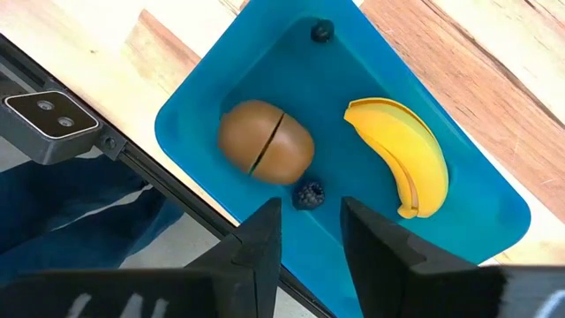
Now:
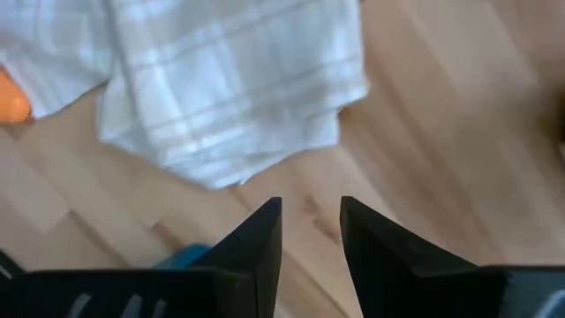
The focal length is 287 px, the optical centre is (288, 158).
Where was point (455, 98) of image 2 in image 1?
out of view
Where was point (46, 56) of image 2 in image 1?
out of view
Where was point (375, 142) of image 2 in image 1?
out of view
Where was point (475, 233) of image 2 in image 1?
out of view
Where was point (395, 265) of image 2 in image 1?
on the gripper
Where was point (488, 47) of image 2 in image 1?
out of view
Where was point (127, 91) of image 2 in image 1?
out of view
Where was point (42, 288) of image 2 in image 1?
on the gripper
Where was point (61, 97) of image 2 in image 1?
out of view
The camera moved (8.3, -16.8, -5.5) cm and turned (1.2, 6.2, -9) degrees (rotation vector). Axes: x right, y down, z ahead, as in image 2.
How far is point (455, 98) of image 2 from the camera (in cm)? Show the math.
In image 1: out of view, so can't triangulate
Estimated depth ~ 20.1 cm
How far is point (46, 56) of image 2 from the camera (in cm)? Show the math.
In image 1: out of view, so can't triangulate
Estimated depth ~ 20.7 cm
